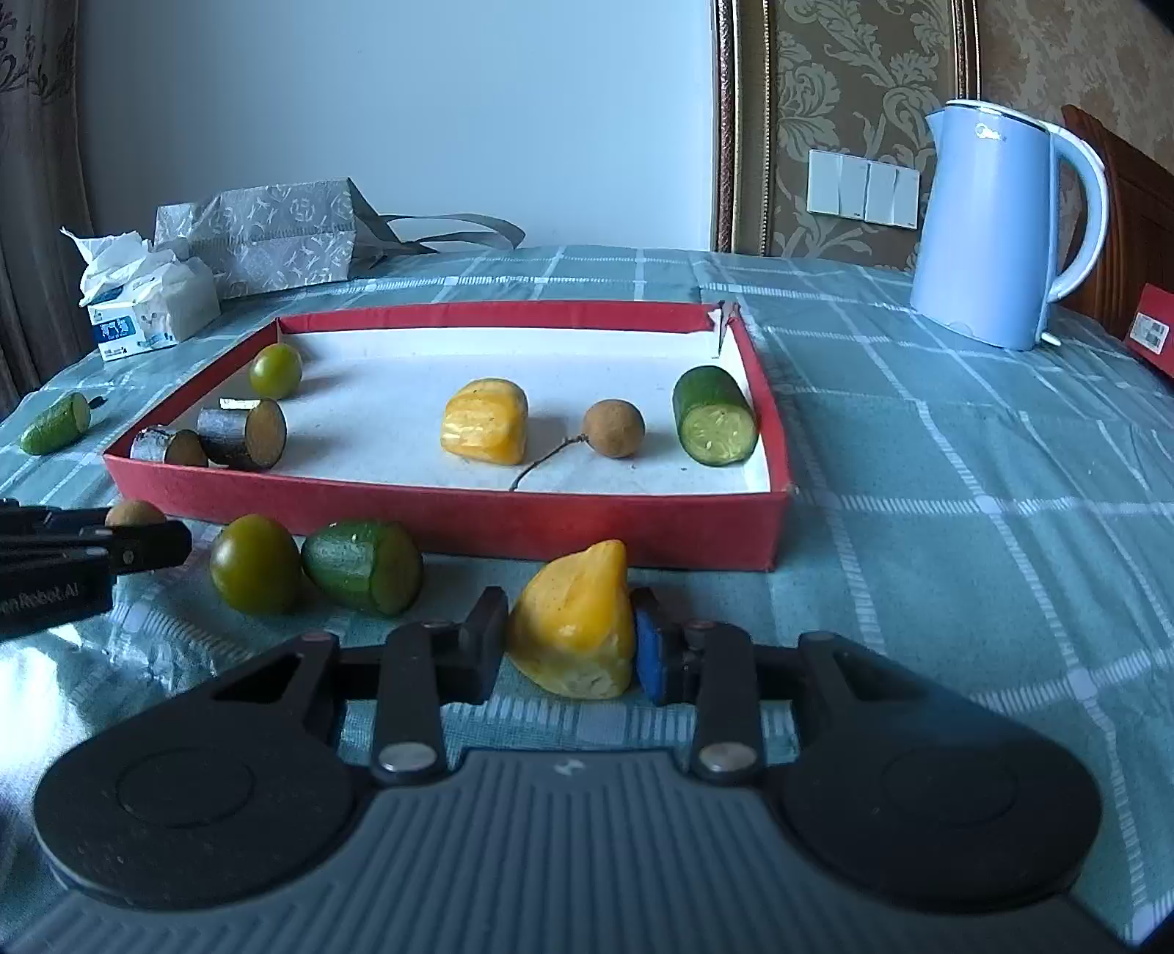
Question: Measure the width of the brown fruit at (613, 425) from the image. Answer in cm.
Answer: About 2.7 centimetres.

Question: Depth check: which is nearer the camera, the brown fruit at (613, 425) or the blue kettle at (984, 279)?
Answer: The brown fruit.

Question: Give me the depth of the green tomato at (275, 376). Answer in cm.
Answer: About 29.6 centimetres.

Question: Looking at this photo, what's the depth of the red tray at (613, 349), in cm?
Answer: About 33.2 centimetres.

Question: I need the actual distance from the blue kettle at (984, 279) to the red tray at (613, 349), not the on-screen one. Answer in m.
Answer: About 0.374 metres.

